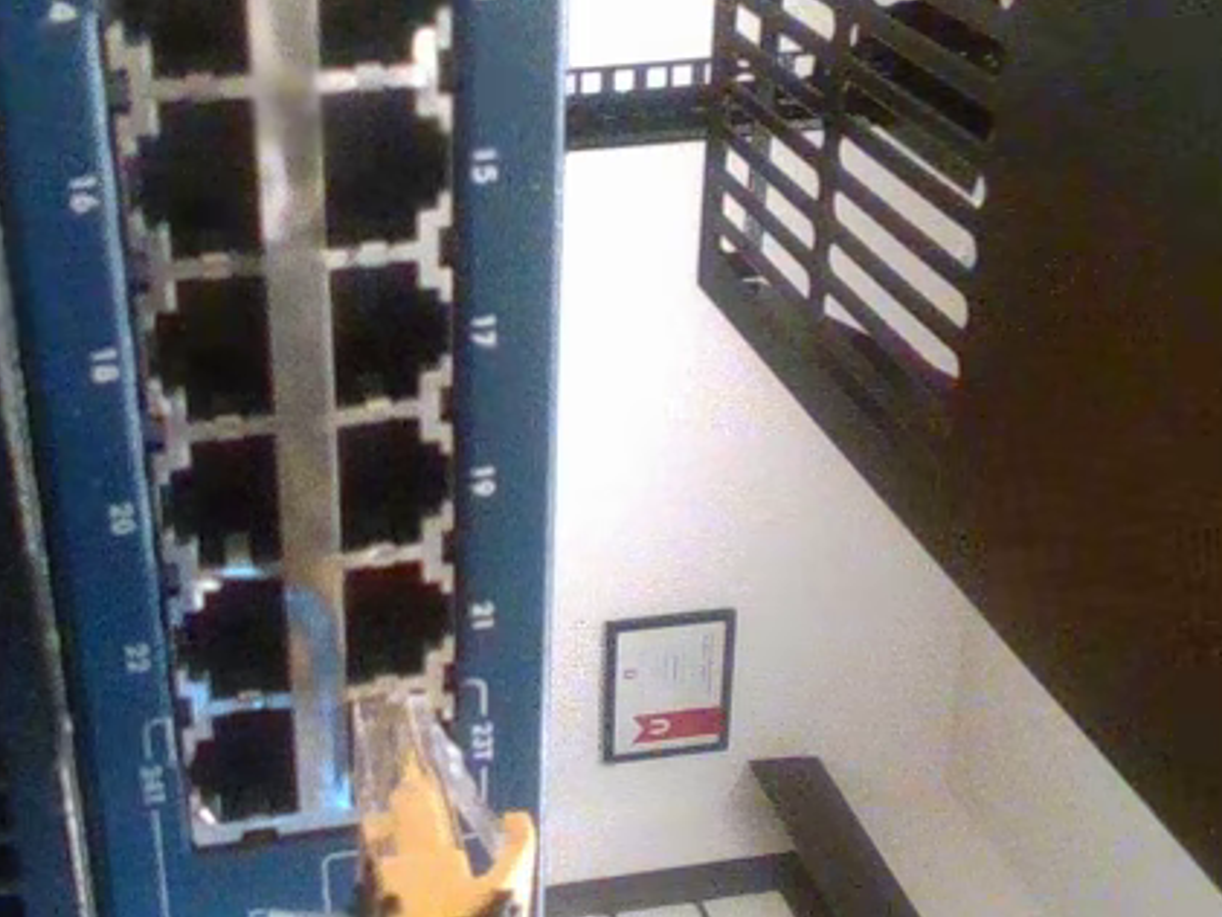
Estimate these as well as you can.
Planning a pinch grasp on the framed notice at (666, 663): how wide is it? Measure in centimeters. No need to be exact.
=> 26 centimeters
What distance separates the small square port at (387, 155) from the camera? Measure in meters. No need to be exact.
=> 0.14 meters
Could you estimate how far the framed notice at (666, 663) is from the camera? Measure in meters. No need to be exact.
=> 3.48 meters
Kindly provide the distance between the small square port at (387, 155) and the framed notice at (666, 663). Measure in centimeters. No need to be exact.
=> 337 centimeters
